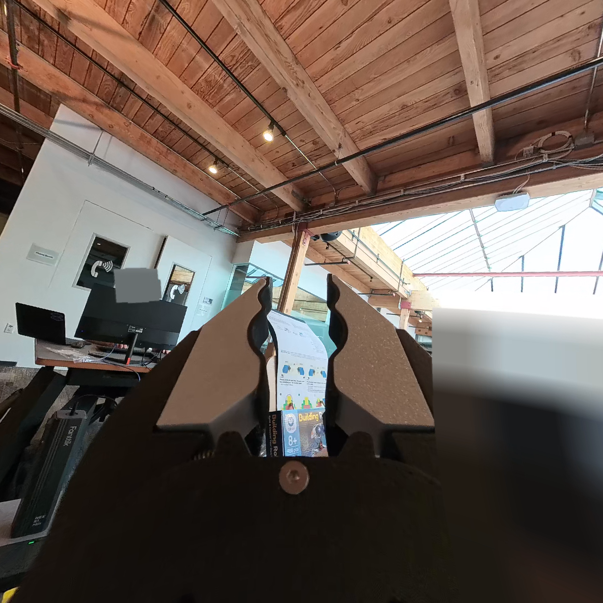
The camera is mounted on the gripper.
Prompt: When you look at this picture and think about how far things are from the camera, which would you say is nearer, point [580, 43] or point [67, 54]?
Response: Point [580, 43], by the look of it.

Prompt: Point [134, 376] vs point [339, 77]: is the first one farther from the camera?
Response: no

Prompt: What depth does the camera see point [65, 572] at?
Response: Close to 0.04 metres.

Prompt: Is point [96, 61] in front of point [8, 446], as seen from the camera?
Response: no

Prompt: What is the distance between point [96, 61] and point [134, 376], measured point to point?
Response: Estimated: 3.39 metres.

